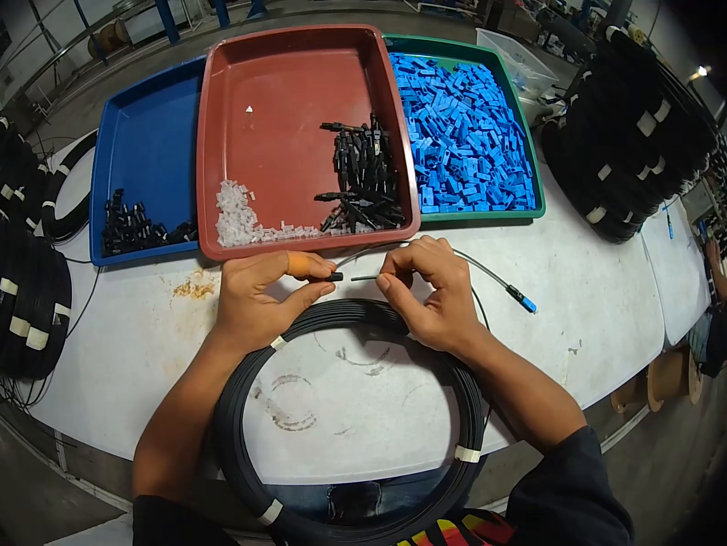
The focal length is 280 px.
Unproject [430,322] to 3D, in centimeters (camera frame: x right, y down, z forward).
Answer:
(5.8, 4.2, 23.3)

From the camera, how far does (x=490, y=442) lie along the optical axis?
269 millimetres

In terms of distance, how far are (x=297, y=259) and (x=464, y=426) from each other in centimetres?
25.1

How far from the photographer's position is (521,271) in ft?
1.182

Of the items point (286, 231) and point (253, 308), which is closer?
point (253, 308)

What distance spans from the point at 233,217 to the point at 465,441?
0.388m

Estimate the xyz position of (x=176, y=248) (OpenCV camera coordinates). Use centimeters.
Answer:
(-24.1, -3.2, 30.3)

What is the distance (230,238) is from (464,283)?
10.78 inches

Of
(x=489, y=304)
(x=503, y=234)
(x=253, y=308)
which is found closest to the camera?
(x=253, y=308)

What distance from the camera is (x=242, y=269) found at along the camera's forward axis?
214 mm

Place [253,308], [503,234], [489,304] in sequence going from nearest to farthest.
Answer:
[253,308] → [489,304] → [503,234]

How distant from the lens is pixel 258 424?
0.870ft

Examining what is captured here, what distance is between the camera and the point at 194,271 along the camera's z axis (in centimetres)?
32.1

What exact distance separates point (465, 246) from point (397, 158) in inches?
5.80

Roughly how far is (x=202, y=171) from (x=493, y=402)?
1.459 ft

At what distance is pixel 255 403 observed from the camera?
0.900ft

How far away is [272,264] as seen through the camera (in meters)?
0.216

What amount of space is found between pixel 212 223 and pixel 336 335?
0.203m

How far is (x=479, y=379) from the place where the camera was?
270mm

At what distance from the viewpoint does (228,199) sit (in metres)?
0.327

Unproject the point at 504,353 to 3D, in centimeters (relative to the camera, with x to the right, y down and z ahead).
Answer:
(15.3, 8.4, 26.2)

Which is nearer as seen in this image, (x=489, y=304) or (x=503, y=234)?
(x=489, y=304)
